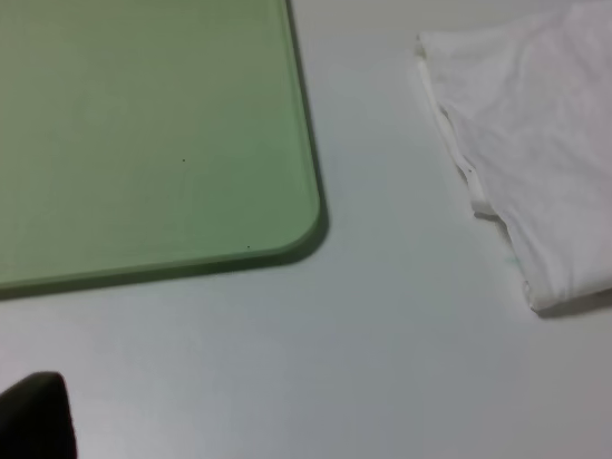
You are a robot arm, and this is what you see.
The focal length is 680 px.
> How much more depth does the point at [521, 140] have than the point at [197, 437]? Give it in centimetres. Leave out the unit.
10.4
> If you measured from the camera, would the point at [379, 445] or the point at [533, 90] be closer?
point at [379, 445]
> How far are the point at [149, 281] and the point at [197, 437] from each other? Give it in centimetres. Leave out the unit.
10.0
> How far is the point at [533, 90] located from the point at [379, 445]? Give it in centimetres. Leave out the unit.
27.5
> Could you tell me how far apart the point at [455, 291] and the point at [361, 389] really are? Give it in centimetres. Leave out the unit.
8.2
> Please verify whether the lens is less than 52 centimetres from the point at [455, 291].
Yes
> Depth estimate for the point at [361, 389], please. Give it in centimetres. Leave out the unit.
36.4
> I'd like the distance from the camera to the point at [149, 281]. Give it in centimetres. Leave out the unit.
40.3
